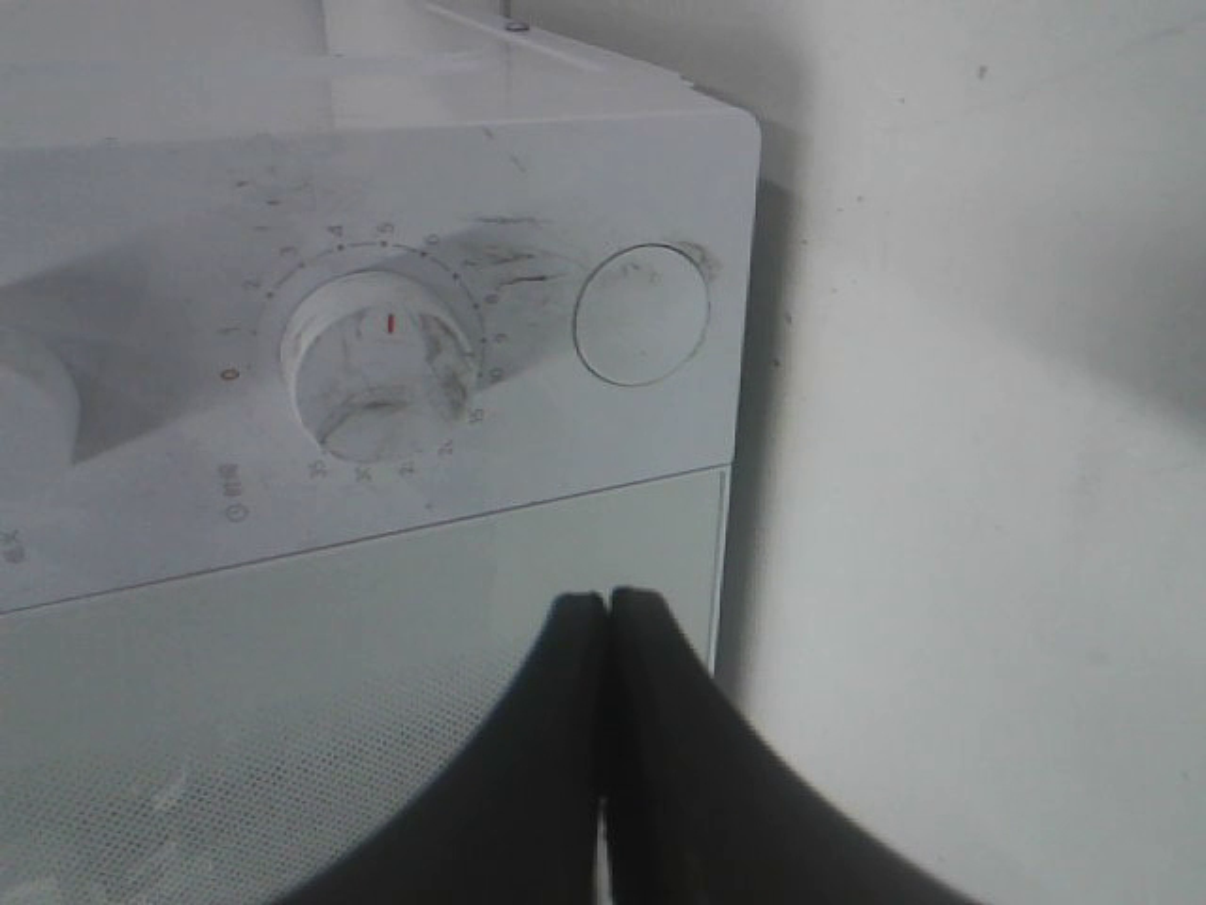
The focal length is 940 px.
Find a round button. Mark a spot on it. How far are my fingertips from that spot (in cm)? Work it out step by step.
Where the fingertips would meet: pixel (603, 660), depth ~ 12.0 cm
Round button: pixel (643, 306), depth ~ 22.2 cm
Ahead = object depth - fingertip depth = 22.2 - 12.0 = 10.2 cm
Right of the fingertips ~ 1.0 cm
Down from the fingertips ~ -5.7 cm
Straight-line distance = sqrt(ahead**2 + right**2 + down**2) = sqrt(10.2**2 + 1.0**2 + (-5.7)**2) = 11.7 cm
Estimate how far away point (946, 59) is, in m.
0.183
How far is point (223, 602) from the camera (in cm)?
21.3
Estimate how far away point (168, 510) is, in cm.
19.9
